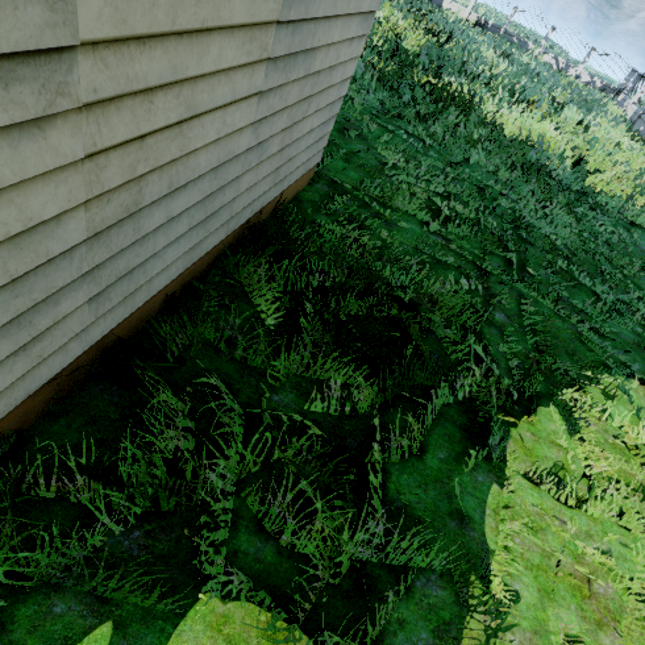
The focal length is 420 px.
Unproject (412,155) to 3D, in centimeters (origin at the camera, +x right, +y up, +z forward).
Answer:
(198, 369, 988)

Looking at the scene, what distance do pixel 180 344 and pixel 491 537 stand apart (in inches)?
131

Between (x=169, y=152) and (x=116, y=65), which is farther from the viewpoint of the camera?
(x=169, y=152)

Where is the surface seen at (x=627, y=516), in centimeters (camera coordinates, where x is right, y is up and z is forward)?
(318, -206, 448)

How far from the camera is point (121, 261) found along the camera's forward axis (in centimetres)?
292

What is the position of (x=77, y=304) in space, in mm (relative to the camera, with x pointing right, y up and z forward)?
(-1602, 108, 2660)

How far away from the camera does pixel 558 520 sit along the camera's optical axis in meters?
4.15

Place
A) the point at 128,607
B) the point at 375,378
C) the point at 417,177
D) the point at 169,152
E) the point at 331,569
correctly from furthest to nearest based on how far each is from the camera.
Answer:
the point at 417,177 > the point at 375,378 > the point at 331,569 > the point at 169,152 > the point at 128,607

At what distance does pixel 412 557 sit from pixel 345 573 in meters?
0.62

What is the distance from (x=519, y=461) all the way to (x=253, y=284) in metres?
3.44

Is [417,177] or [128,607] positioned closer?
[128,607]

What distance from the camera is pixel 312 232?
6107 millimetres

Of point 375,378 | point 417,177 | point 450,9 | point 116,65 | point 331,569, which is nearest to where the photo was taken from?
point 116,65

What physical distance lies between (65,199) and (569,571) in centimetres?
485

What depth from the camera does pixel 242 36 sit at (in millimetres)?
2975

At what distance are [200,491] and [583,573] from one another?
3.53 meters

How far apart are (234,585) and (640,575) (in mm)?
3920

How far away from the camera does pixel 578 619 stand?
3492 mm

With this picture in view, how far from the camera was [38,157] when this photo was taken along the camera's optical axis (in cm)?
186

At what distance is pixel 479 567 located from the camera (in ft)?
11.4

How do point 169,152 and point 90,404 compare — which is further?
point 90,404

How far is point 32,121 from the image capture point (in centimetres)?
176

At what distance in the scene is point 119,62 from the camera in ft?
6.73
